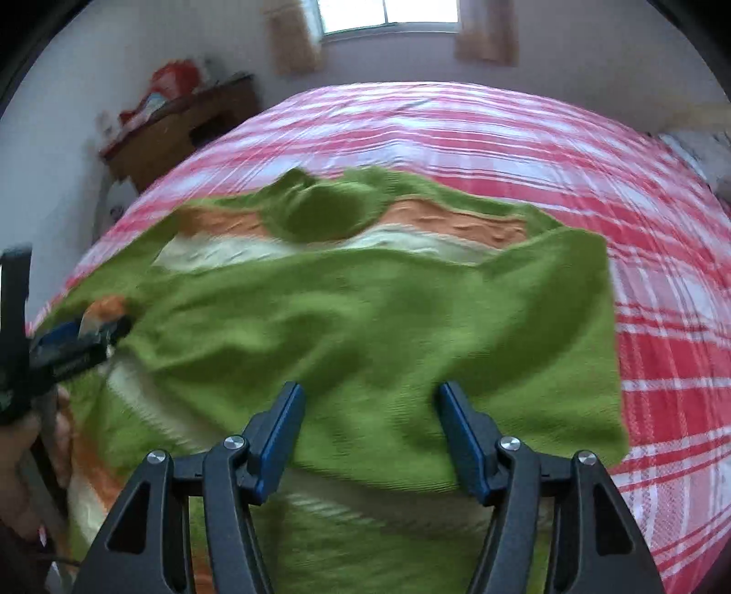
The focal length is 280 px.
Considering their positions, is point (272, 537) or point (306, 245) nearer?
point (272, 537)

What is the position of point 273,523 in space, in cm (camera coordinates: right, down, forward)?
(-4.0, 8.9, 8.8)

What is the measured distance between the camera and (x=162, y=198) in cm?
33.3

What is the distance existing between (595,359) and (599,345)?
0.011 m

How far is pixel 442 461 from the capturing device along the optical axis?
0.092 m

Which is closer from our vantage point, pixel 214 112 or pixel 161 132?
pixel 161 132

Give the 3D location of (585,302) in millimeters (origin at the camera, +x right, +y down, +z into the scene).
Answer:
(121, -6, 123)

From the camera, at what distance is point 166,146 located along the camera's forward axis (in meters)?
1.035

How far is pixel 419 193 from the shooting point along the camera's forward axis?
7.69 inches

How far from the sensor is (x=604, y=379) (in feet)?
0.321

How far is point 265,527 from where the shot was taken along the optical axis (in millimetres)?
87

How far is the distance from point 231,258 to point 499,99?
0.784 meters

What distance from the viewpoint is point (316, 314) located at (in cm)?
13.7

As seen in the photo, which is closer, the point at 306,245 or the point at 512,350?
the point at 512,350

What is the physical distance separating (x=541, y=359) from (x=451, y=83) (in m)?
1.096

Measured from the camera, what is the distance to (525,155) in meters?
0.266

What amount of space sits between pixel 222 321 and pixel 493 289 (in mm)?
153
